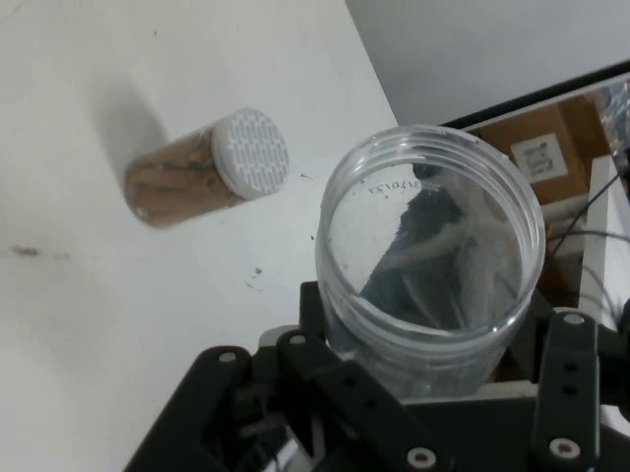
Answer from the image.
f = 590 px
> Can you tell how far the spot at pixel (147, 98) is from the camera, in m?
The depth is 0.511m.
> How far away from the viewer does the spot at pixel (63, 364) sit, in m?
It's roughly 0.406m from the lens.
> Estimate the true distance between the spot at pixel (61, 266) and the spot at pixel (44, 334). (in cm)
roughly 4.8cm
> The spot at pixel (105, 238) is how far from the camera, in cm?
I'd say 45.2cm.
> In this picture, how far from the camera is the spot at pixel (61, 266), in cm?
I'd estimate 41.9cm.
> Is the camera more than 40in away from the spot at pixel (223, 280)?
no
